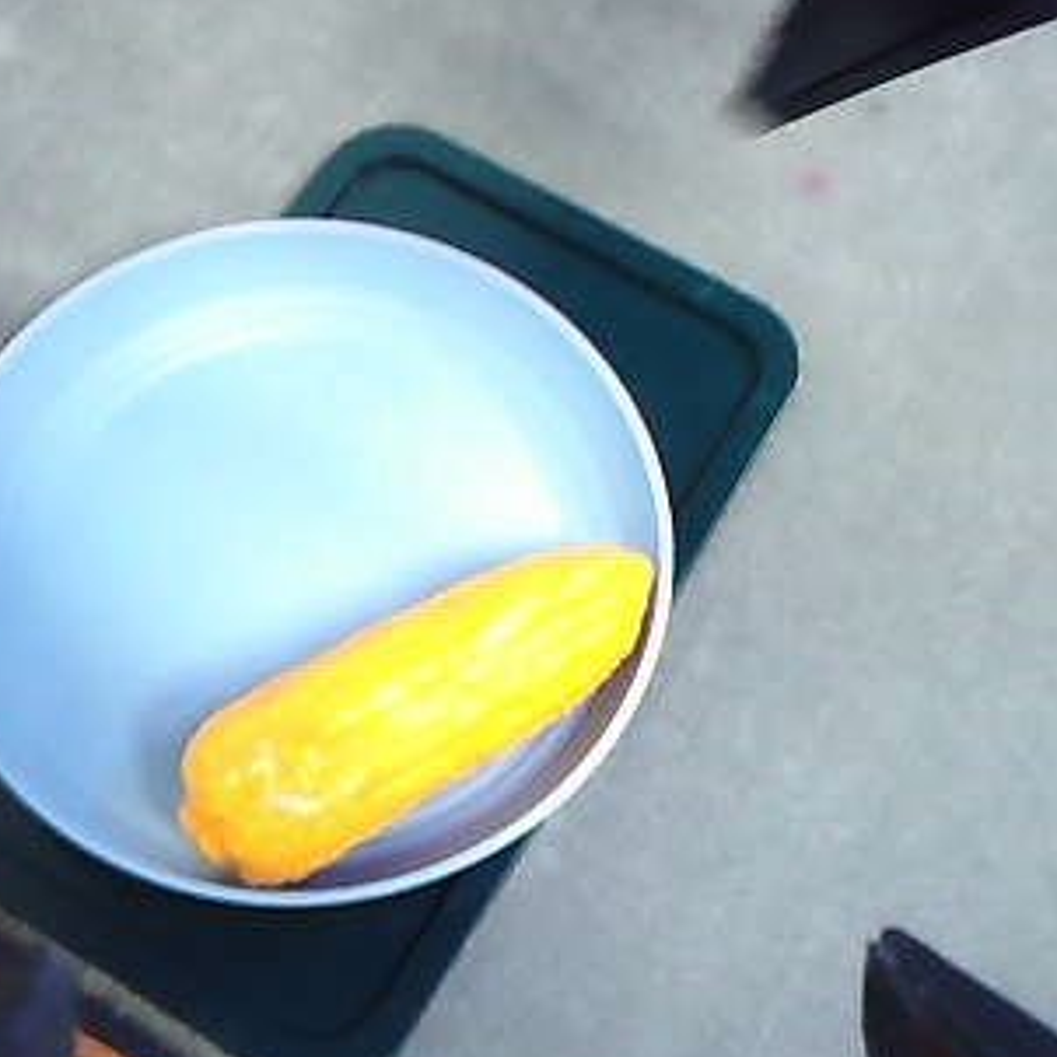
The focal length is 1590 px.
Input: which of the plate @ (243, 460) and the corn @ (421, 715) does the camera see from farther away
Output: The plate
